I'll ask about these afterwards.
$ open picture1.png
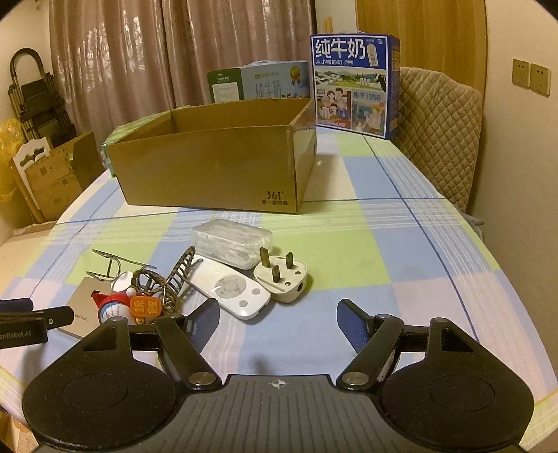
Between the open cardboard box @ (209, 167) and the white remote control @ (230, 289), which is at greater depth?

open cardboard box

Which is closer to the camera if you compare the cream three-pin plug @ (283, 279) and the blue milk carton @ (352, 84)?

cream three-pin plug

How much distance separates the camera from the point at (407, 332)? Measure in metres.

0.083

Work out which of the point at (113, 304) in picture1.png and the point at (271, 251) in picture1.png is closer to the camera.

point at (113, 304) in picture1.png

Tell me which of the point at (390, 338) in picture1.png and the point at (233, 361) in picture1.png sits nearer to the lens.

point at (390, 338) in picture1.png

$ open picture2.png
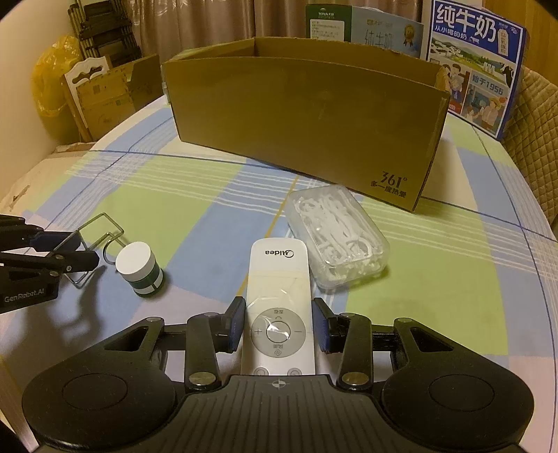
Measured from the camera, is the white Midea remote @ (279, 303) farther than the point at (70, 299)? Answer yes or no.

No

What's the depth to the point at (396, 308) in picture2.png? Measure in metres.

0.173

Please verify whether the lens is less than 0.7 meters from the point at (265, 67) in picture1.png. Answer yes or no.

Yes

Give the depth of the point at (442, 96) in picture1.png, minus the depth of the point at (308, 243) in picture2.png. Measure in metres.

0.401

